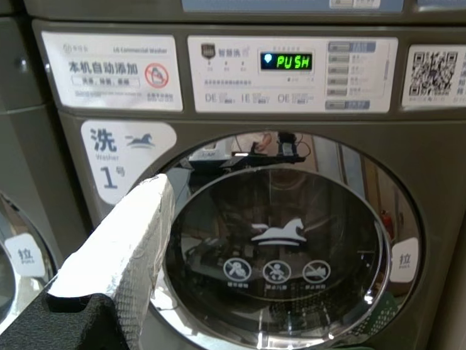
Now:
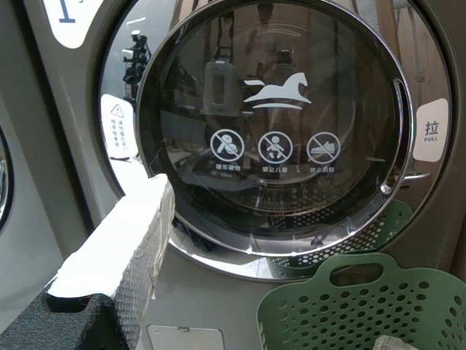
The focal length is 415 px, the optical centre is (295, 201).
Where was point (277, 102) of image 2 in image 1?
[278, 240]
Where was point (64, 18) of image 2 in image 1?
[108, 185]
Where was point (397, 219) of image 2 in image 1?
[377, 322]
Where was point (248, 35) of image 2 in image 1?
[255, 196]
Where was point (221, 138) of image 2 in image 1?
[232, 264]
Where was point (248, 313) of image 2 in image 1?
out of view
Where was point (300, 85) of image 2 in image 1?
[298, 228]
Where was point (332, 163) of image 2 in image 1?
[323, 282]
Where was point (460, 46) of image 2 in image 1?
[427, 203]
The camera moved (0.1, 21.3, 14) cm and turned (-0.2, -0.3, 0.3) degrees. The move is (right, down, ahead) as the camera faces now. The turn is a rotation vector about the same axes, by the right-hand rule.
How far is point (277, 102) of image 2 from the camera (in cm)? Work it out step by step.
Same point in image 1: (278, 240)
Lens distortion: small
Corrected for the turn = (278, 240) rotated by (0.2, 0.3, -0.3) degrees = (280, 239)
Disparity in y = 239 − 102 = 137 px
Pixels from centre = 239 − 201 = 38 px
Depth = (focal length × move down − pixels from centre × move ahead) ÷ disparity = (415 × 21.3 − 38 × 14) ÷ 137 = (8839.5 − 532) ÷ 137 = 8307.5 ÷ 137 = 60.6 cm
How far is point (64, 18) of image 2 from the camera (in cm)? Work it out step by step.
Same point in image 1: (108, 185)
Lens distortion: small
Corrected for the turn = (108, 185) rotated by (0.2, 0.3, -0.3) degrees = (110, 185)
Disparity in y = 185 − 18 = 167 px
Pixels from centre = 185 − 201 = -16 px
Depth = (focal length × move down − pixels from centre × move ahead) ÷ disparity = (415 × 21.3 − (-16) × 14) ÷ 167 = (8839.5 − (-224)) ÷ 167 = 9063.5 ÷ 167 = 54.3 cm
